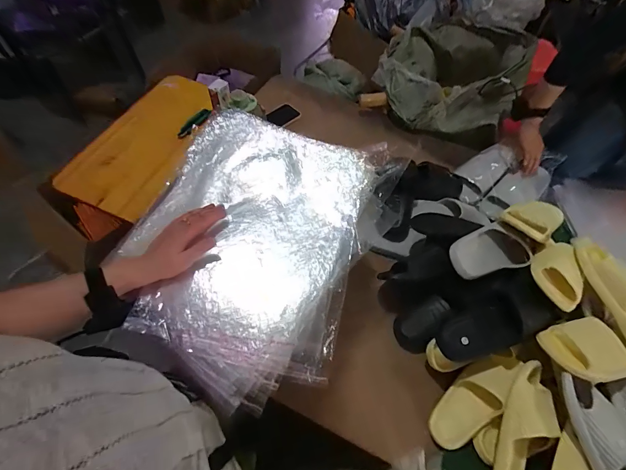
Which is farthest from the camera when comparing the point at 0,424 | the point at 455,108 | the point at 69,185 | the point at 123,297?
the point at 455,108

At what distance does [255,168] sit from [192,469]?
48.0 centimetres

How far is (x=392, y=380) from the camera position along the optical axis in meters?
0.749

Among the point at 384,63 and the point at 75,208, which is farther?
the point at 75,208

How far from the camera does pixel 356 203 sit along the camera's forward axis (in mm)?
604

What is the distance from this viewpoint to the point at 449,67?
1.353 metres

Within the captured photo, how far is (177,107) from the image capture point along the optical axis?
40.91 inches

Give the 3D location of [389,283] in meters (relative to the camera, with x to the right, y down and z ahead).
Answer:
(0.188, 0.119, 0.779)

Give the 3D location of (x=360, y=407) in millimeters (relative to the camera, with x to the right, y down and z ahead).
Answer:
(110, 402, 742)

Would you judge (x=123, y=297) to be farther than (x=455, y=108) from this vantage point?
No

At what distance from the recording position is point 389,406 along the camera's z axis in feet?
2.385

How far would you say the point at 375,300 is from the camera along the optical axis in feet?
2.624

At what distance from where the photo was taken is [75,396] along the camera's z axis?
258 mm

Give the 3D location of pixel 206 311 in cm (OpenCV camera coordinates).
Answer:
(-16.5, 11.8, 49.3)

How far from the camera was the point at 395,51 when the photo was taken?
1218mm

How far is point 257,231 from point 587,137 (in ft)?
3.603

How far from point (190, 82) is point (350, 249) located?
90.3 centimetres

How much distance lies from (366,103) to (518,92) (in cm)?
50.4

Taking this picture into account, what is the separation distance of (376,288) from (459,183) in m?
0.448

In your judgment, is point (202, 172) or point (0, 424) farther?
point (202, 172)

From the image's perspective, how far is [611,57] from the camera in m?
0.883

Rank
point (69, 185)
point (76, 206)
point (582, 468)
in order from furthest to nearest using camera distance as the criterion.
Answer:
point (76, 206)
point (69, 185)
point (582, 468)

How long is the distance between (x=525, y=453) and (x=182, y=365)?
660 mm
